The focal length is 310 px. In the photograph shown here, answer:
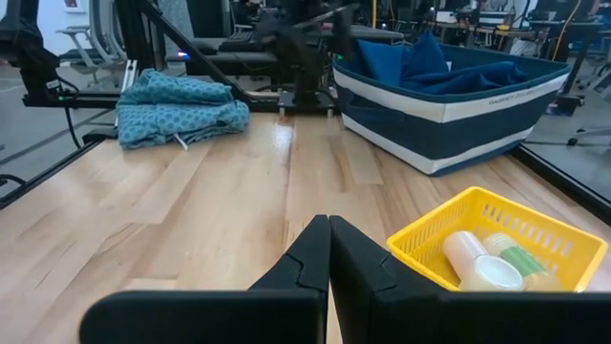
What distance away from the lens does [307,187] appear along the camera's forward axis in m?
0.43

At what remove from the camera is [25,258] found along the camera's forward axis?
29.7 cm

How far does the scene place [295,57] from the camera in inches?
25.22

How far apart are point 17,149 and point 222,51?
2.37 meters

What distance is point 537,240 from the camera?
0.28 m

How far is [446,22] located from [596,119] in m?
2.29

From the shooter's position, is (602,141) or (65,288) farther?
(602,141)

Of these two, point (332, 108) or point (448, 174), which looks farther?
point (332, 108)

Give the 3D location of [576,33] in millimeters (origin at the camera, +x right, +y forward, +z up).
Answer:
(2990, 3342, 1522)

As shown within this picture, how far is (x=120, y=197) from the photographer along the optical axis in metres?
0.39

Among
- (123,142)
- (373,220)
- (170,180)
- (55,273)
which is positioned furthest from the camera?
(123,142)

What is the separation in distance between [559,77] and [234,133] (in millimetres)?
537

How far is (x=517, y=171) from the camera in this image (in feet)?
1.60

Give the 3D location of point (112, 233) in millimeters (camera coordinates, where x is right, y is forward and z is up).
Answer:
(-206, 331, -65)

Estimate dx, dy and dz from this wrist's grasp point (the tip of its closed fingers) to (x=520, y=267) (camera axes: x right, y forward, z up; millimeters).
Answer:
(172, 146, -60)

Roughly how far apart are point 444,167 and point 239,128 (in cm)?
35.5

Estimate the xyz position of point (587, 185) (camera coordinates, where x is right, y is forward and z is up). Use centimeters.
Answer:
(39.1, 41.9, -1.7)

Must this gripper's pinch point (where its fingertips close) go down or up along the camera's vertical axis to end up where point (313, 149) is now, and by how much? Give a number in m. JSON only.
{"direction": "up", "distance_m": 0.060}

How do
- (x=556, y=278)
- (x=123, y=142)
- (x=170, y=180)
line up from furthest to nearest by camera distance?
(x=123, y=142)
(x=170, y=180)
(x=556, y=278)

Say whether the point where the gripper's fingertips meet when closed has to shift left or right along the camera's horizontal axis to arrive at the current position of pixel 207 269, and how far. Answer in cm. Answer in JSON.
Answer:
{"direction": "left", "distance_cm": 10.1}

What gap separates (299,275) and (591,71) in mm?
4985

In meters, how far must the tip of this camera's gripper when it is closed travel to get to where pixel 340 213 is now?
0.27

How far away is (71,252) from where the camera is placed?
30.6 centimetres

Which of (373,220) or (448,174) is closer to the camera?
(373,220)

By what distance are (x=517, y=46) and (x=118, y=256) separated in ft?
16.09

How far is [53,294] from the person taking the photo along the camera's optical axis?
26.2 centimetres

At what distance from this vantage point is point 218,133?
565 mm
